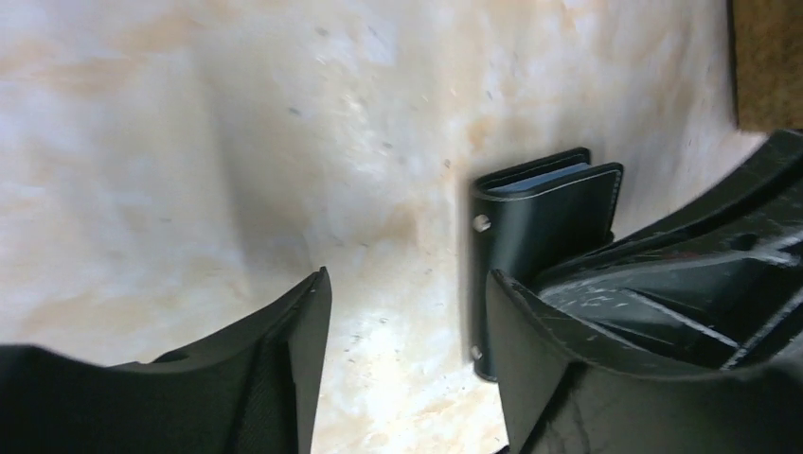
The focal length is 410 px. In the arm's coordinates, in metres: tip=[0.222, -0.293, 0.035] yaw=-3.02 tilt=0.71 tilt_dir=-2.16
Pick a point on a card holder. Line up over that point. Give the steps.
Card holder: at (542, 203)
Going straight down, the gripper lands at: (381, 257)
Offset right in the image ≈ 0.066 m
Offset up in the image ≈ 0.019 m
Image right, in the arm's axes = (cos(yaw), sin(yaw)) = (cos(-3.02), sin(-3.02)) = (-0.993, -0.121)
Image up, in the arm's axes = (-sin(yaw), cos(yaw)) = (0.121, -0.993)
Move = offset right × image right + offset up × image up = 0.066 × (-0.993, -0.121) + 0.019 × (0.121, -0.993) = (-0.063, -0.027) m
New position = tip + move = (0.222, -0.293) + (-0.063, -0.027) = (0.159, -0.320) m
Length of the move = √((-0.063)² + (-0.027)²) = 0.069 m
Already lined up (within 0.02 m)? 0.069 ≥ 0.02, so no
